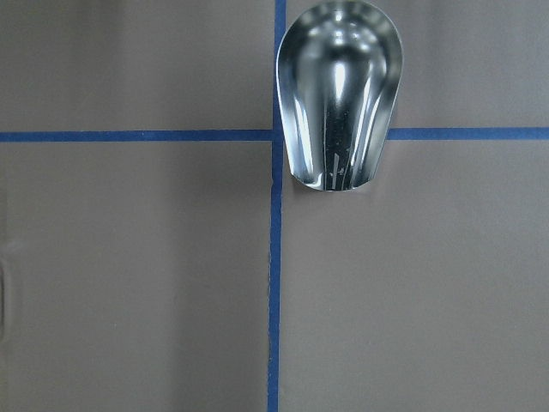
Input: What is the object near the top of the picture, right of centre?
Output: A scoop
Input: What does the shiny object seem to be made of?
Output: Shiny metal
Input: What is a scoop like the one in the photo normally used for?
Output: Scooping up loose, dry goods
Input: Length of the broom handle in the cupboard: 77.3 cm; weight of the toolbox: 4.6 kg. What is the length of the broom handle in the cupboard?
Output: 77.3 cm
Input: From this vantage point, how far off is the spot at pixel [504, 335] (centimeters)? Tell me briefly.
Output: About 33.1 centimetres.
